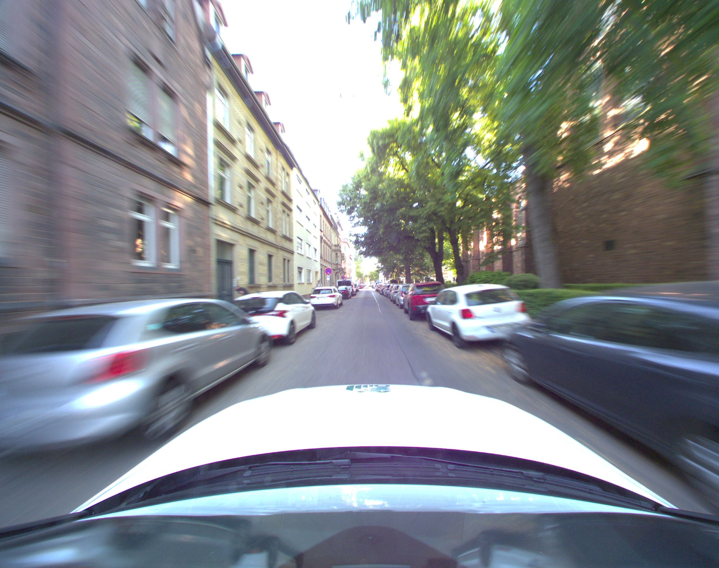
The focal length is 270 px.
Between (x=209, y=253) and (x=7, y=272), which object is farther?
(x=209, y=253)

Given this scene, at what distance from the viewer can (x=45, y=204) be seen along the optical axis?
530 cm

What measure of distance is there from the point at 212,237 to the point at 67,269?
5.61 m

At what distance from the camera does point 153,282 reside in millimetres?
7699

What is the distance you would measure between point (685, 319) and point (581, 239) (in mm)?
18560

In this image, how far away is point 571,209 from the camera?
17.4 m

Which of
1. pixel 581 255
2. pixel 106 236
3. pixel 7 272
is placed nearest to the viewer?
pixel 7 272

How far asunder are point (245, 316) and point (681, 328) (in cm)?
534

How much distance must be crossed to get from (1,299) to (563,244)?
2412 centimetres

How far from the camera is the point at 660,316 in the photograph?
225 centimetres

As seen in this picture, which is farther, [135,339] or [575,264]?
[575,264]

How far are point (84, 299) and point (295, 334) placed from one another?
458cm

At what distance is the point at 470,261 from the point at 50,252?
161 ft

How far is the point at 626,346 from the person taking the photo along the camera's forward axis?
2338 millimetres

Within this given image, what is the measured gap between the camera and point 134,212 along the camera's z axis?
7.26 meters

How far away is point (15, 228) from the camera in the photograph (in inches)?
194

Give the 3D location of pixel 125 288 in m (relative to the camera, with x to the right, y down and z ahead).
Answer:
(-6.04, 0.14, 6.79)

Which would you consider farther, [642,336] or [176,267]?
[176,267]

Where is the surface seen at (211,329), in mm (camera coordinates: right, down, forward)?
(-2137, 653, 3755)

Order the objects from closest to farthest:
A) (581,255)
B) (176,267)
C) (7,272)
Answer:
1. (7,272)
2. (176,267)
3. (581,255)

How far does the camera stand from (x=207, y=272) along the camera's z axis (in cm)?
1029

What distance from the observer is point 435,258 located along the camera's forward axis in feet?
88.2

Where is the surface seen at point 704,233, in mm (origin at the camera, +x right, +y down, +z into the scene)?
(12199, -1720, 9660)
